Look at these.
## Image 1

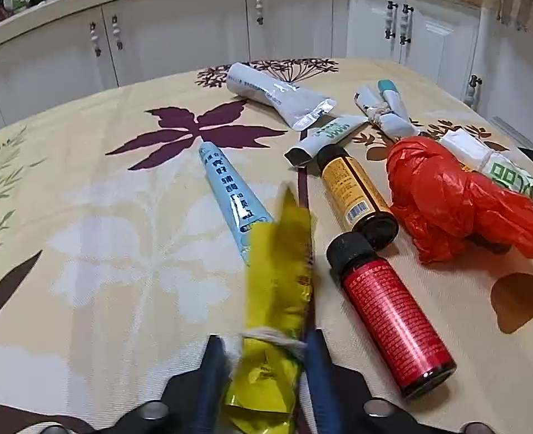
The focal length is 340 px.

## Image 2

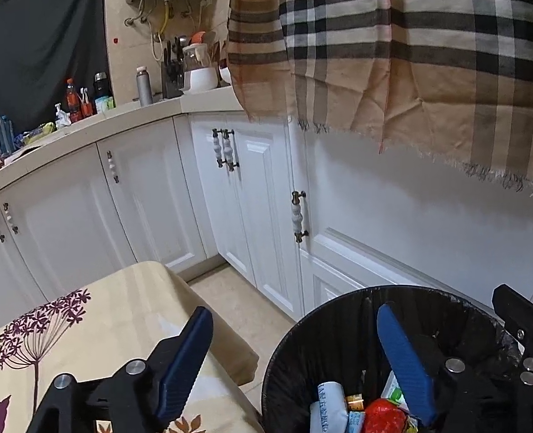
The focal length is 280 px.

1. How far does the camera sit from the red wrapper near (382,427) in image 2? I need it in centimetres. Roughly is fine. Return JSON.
{"answer_cm": 21}
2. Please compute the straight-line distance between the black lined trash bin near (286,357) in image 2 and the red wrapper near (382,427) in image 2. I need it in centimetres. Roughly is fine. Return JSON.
{"answer_cm": 13}
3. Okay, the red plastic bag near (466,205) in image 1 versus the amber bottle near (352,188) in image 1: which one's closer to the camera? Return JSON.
{"answer": "red plastic bag"}
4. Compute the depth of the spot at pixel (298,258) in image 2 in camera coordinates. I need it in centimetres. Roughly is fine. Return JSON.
{"answer_cm": 68}
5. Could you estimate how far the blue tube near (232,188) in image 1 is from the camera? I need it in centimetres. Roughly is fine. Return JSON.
{"answer_cm": 18}
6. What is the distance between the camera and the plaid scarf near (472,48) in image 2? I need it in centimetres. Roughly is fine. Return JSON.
{"answer_cm": 17}
